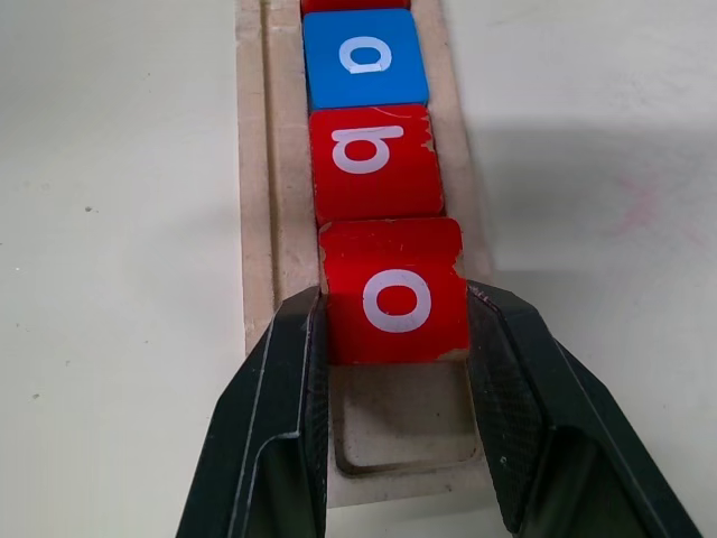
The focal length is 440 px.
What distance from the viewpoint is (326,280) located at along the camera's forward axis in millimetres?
99

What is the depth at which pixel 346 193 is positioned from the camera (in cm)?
11.3

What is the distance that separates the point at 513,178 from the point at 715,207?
0.065m

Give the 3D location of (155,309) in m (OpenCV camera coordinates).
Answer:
(-0.054, 0.011, 0.120)

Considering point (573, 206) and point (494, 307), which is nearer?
point (494, 307)

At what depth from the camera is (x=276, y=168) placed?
122mm

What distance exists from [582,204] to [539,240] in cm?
1.9

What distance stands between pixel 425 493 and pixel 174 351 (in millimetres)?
73

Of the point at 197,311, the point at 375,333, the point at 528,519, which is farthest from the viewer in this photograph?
the point at 197,311

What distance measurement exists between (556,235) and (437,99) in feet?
0.175

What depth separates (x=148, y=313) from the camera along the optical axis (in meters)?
0.119

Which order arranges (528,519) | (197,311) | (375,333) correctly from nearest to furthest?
(528,519)
(375,333)
(197,311)

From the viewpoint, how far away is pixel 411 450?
0.346 ft

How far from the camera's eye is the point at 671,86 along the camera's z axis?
0.148 m

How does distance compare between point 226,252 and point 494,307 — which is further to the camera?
point 226,252

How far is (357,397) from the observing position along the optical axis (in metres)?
0.109

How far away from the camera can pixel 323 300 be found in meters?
0.096

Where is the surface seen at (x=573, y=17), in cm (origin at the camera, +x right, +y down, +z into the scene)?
(7.7, -8.8, 15.3)

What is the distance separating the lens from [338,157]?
0.115 metres

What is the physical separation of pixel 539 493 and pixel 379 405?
0.161 feet

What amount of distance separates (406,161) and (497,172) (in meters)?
0.034

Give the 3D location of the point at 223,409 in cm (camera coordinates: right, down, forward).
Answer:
(-1.9, 2.0, 6.3)

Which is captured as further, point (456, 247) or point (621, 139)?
point (621, 139)
